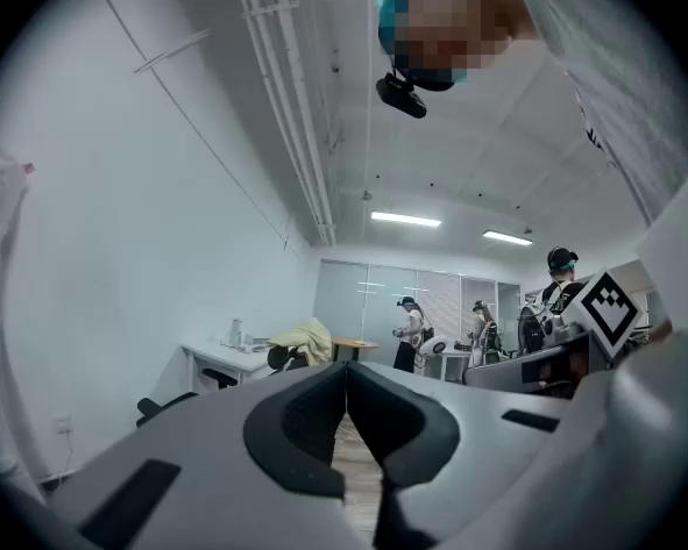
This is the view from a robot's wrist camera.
Query: Could you work out the distance between the garment at (305,340) and the spot at (467,286)?
Result: approximately 4.24 m
Query: Could you work out the distance between the spot at (491,293) and the spot at (408,257)?
Result: approximately 2.33 m
Query: Could you work out the distance between the spot at (313,245) and the spot at (191,311)?
Result: approximately 3.18 m
Query: Could you work out the distance between the spot at (266,173) and the spot at (331,155)?
Result: approximately 0.94 m
Query: If I'm looking through this camera, how far away is the garment at (305,340)?
Result: approximately 0.65 m
Query: From the camera's point of view, is the spot at (331,155) or the spot at (266,173) farther away?
Result: the spot at (331,155)
